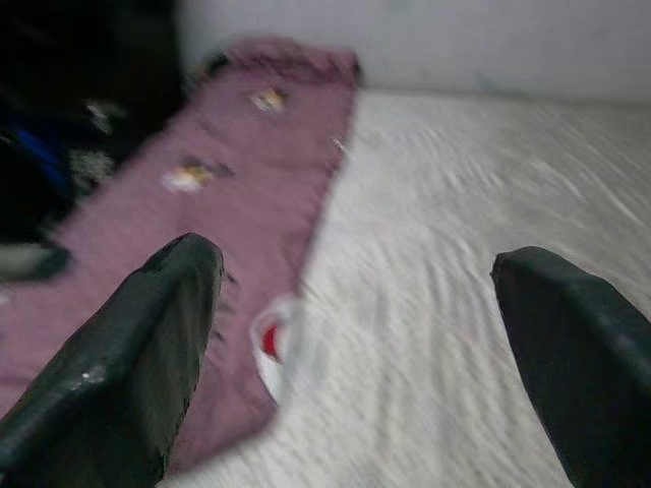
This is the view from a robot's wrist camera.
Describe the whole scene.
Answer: Two dark gripper fingers reach in from the lower left and lower right over a pale, rippled surface. A long mauve cloth with small light-coloured motifs lies along the left, with a small white and red item at its near edge. A pale wall runs across the back, the upper left corner is dark and cluttered, and the picture is blurry.
depth of the spot at x=290, y=251
Answer in m.
Answer: I'd estimate 0.621 meters.
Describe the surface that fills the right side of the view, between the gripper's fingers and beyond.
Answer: It is a pale, whitish surface with a wrinkled or rippled look, reaching back to a light wall.
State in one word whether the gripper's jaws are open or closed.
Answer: Open
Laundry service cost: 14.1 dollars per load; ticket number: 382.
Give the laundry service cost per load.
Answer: 14.1 dollars
Less than 0.04 meters between the lens and the spot at x=581, y=367?
Answer: no
camera to the point located at x=479, y=255 distance pls
Answer in m.
Answer: It's 0.681 meters away.
